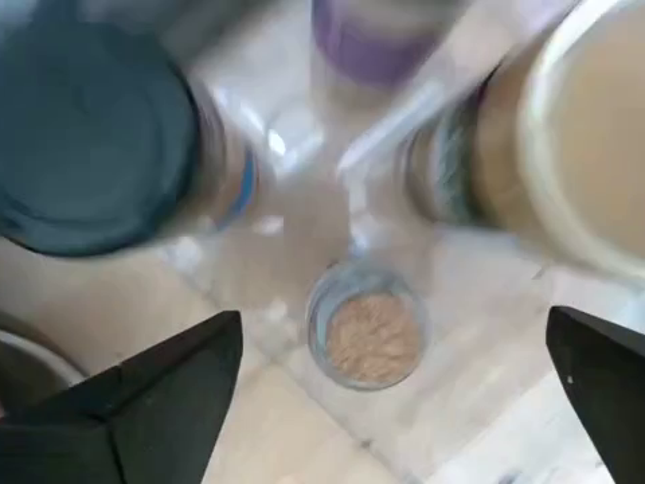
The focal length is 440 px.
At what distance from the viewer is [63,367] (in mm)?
186

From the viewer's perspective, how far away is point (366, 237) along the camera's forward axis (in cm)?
18.7

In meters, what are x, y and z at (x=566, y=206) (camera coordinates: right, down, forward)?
(0.041, -0.006, 0.071)

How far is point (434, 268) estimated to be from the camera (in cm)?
18.9

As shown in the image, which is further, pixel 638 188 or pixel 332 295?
pixel 332 295

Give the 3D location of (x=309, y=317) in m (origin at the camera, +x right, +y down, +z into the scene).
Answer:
(-0.005, 0.033, 0.189)

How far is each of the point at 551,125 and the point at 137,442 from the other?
0.083m

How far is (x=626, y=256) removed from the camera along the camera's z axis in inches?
2.79

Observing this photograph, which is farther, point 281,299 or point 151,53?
point 281,299

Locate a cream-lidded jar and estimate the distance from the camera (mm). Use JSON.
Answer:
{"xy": [630, 135], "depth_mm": 70}

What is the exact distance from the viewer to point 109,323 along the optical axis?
7.32 inches

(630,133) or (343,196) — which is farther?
(343,196)

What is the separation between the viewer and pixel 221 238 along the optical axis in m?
0.185

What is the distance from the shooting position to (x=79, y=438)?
56 mm

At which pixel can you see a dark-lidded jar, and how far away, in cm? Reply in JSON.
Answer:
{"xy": [73, 135], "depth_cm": 7.6}

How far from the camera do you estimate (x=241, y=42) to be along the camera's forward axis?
0.178 metres

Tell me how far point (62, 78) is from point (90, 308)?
0.134 metres

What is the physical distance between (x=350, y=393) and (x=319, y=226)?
0.076m

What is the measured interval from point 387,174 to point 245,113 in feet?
0.210
